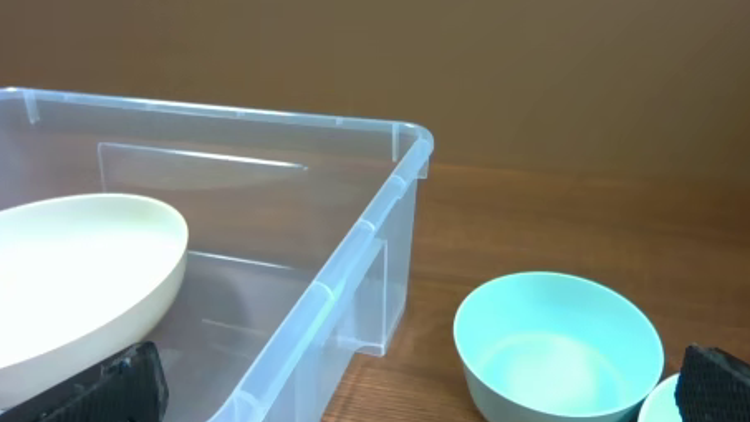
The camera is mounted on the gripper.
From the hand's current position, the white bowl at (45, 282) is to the left.
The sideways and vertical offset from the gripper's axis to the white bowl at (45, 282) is 0.282 m left and 0.159 m down.
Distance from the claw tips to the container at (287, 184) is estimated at 0.334 m.
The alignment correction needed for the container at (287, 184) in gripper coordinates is 0.115 m left and 0.106 m down.
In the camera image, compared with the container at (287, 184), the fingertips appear lower.
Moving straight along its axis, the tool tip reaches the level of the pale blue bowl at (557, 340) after 0.213 m.
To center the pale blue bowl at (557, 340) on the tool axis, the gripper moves 0.081 m right and 0.182 m down.
